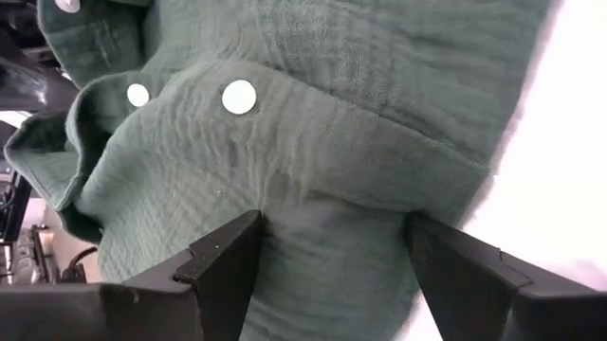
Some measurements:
- pointing line of jaws within 0.03 m of the green garment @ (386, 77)
- No.
